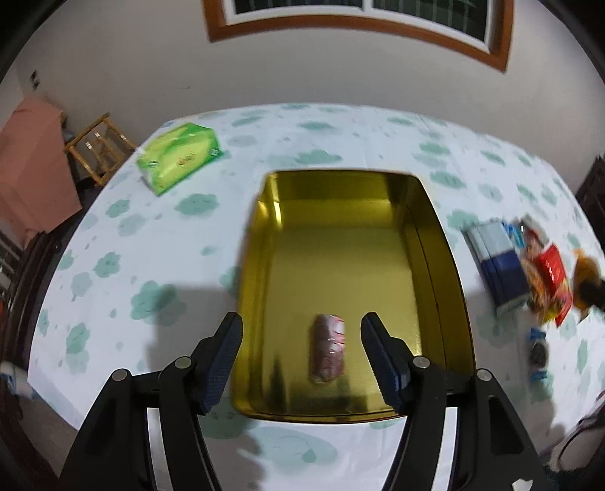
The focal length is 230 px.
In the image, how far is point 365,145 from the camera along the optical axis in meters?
0.354

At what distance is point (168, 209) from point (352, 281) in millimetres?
269

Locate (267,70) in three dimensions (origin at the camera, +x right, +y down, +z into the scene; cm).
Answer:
(-16.8, -90.6, 85.8)

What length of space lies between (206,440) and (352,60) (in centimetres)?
128.8

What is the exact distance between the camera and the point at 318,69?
837mm

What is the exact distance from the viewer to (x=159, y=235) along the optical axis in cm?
26.7

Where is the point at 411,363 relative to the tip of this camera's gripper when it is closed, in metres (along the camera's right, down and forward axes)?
(0.041, 0.005, -0.058)

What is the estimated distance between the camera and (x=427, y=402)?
0.175 feet

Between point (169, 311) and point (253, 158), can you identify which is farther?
point (253, 158)

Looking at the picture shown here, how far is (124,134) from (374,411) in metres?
1.872

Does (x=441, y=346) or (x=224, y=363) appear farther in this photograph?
(x=441, y=346)

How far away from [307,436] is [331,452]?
2.5cm

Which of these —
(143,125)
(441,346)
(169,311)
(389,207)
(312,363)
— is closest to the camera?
(312,363)

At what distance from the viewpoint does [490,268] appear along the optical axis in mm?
199

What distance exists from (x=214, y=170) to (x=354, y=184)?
222 millimetres

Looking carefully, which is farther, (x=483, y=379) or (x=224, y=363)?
(x=224, y=363)

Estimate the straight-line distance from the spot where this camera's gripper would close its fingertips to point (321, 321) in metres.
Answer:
0.041

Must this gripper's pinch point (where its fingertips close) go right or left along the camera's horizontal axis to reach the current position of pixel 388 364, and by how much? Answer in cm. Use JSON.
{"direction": "right", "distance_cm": 3.3}

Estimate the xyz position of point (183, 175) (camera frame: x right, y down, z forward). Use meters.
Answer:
(-0.188, -0.130, 0.322)

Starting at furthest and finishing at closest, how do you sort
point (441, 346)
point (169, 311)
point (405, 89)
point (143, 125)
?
point (143, 125) > point (405, 89) > point (169, 311) > point (441, 346)

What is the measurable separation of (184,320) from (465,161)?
1.668 ft

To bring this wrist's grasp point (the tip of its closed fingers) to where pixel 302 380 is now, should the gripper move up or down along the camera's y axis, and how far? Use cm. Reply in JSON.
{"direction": "down", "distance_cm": 6.7}

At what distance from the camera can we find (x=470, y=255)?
226mm

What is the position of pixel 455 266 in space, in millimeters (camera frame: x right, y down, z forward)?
(128, 8, 164)

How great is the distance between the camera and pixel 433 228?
0.200 metres

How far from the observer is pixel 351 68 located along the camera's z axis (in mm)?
812

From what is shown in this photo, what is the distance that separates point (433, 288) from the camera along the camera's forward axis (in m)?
0.205
